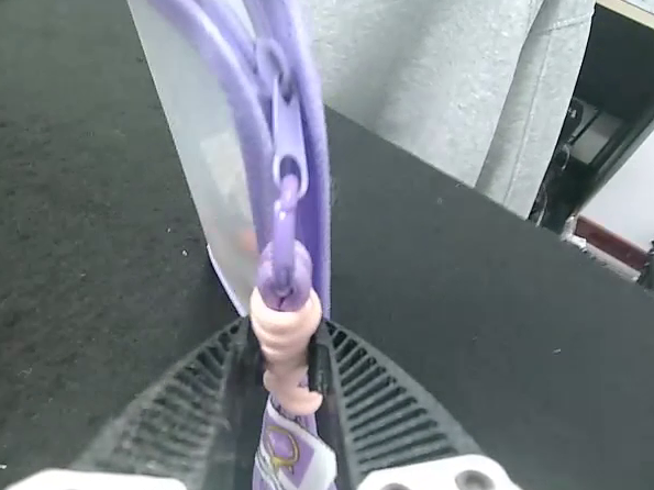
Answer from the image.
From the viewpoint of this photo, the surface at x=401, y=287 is 32.9 centimeters away.
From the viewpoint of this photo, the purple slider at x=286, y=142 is 11.2 centimeters away.
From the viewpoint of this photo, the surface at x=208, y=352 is 11.2 centimeters away.
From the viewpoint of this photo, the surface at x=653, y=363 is 33.7 centimeters away.
